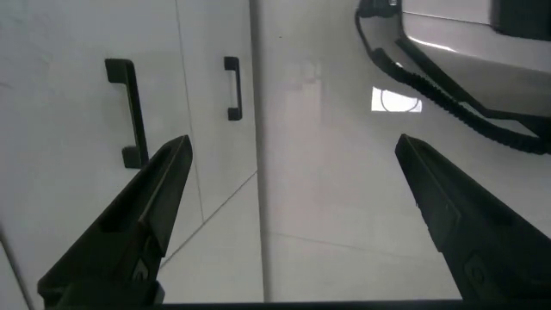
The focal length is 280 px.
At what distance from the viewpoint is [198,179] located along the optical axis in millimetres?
387

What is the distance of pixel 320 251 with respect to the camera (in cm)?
74.8

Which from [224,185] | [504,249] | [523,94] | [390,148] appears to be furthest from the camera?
[390,148]

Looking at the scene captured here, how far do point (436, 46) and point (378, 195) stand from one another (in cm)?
39.0

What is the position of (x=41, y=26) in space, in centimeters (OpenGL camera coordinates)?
(-16.4, 9.6, -19.7)

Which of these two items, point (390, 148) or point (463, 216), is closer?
point (463, 216)

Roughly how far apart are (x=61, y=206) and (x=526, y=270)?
27.3 cm

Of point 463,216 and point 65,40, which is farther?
point 65,40

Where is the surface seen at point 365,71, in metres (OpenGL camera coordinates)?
(0.195, 0.188, -0.587)

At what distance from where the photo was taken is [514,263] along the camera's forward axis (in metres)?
0.067

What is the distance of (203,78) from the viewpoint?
381 millimetres

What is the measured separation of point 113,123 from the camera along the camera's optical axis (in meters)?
0.256

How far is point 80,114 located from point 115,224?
0.193 metres

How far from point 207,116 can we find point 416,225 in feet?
1.749

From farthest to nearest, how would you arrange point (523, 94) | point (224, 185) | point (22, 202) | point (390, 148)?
1. point (390, 148)
2. point (224, 185)
3. point (523, 94)
4. point (22, 202)

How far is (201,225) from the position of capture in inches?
15.80

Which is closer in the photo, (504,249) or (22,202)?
(504,249)

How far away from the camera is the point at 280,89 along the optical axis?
662mm

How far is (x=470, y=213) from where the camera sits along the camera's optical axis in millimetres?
83

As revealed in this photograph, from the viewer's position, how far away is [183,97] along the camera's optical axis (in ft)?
1.133

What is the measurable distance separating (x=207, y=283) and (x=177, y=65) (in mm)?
314

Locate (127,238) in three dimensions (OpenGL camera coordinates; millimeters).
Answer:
(-38, -21, -74)

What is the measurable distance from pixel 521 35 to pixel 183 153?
1.288 feet
